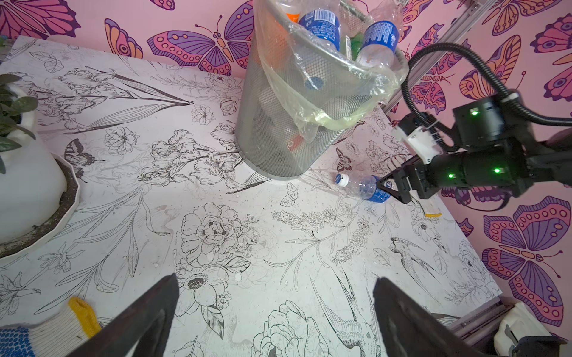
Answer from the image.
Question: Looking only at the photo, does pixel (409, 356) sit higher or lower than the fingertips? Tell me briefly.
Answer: In the photo, pixel (409, 356) appears lower than the fingertips.

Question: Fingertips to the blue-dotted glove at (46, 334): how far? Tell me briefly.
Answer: Approximately 33.2 centimetres.

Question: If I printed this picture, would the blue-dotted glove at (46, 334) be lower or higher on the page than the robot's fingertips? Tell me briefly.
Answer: In the picture, the blue-dotted glove at (46, 334) appears lower than the robot's fingertips.

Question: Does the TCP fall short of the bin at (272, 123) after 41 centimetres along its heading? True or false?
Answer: False.

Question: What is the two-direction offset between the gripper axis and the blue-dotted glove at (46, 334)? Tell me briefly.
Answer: Move the gripper 27.2 centimetres left and 17.8 centimetres down.

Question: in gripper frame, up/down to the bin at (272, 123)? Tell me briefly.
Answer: 0.5 centimetres up relative to the gripper axis.

